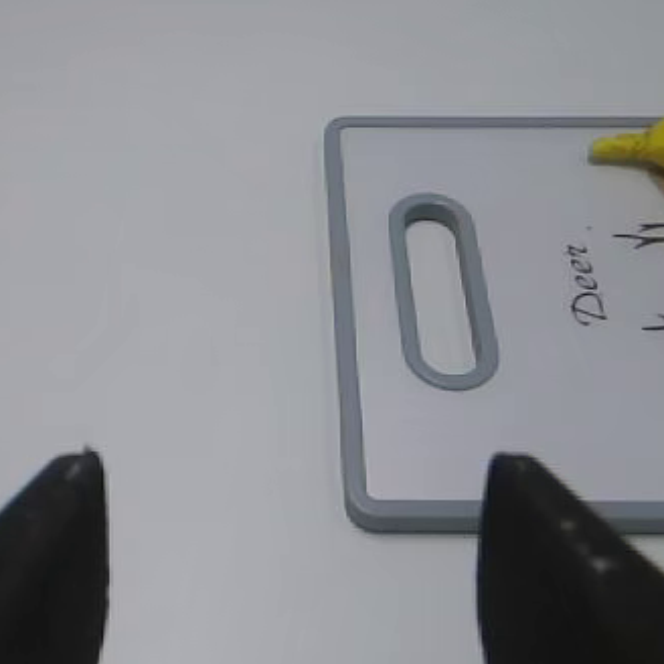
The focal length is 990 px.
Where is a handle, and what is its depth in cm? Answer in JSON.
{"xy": [438, 209], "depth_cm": 47.1}
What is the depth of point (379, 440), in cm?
38.9
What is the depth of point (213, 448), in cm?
39.3
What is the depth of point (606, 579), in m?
0.089
